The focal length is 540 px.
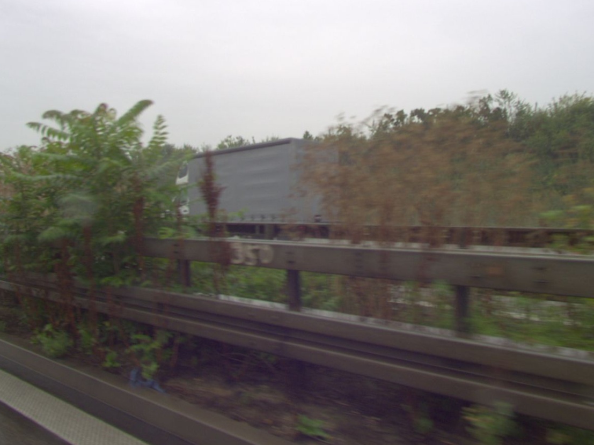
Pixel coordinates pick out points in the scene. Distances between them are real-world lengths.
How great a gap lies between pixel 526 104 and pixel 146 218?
27576 millimetres

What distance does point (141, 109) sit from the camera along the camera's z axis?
4668 millimetres

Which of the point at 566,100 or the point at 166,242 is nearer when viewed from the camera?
the point at 166,242

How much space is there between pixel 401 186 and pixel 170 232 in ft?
7.76

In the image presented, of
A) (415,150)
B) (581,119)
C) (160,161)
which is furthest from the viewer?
(581,119)

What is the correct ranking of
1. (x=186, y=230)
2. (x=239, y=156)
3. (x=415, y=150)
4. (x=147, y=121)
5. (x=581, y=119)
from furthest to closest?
(x=581, y=119) > (x=239, y=156) > (x=147, y=121) > (x=186, y=230) > (x=415, y=150)

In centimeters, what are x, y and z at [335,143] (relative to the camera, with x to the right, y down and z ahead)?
(31, -61, 420)

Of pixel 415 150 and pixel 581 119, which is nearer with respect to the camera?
pixel 415 150

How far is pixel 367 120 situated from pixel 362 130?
41 centimetres

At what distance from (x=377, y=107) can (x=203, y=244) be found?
5.68 feet

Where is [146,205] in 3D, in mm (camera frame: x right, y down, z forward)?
(-1296, -148, 4585)

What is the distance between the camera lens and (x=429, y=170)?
3.80 meters

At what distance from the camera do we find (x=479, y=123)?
3804 millimetres

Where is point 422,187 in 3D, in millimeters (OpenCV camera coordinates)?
(912, -248, 3907)

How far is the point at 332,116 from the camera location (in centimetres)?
493

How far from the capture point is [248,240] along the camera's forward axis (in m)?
3.90

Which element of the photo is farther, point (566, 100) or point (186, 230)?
point (566, 100)

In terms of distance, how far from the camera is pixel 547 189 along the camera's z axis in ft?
82.4

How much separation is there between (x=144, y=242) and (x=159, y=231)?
0.45 m

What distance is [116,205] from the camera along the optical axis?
192 inches

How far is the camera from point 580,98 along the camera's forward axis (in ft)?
85.8

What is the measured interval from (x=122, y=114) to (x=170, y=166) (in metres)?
1.27

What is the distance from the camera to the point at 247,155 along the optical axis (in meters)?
16.9
